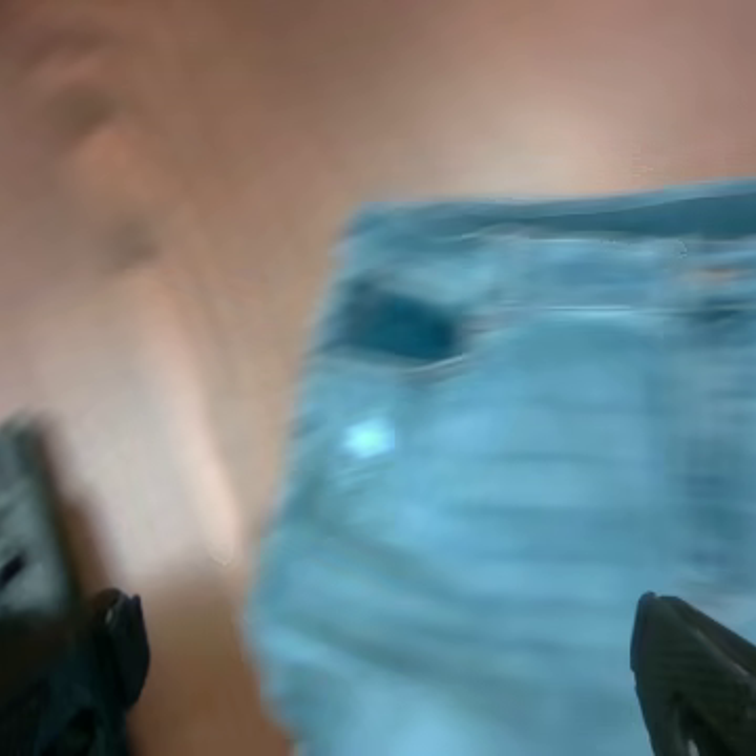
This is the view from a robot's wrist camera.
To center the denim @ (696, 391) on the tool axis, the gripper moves 5.9 inches right and 3.0 inches down.
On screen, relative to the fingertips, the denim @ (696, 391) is higher.
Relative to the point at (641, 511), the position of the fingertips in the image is lower.
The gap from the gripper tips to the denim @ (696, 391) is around 11.3 inches.
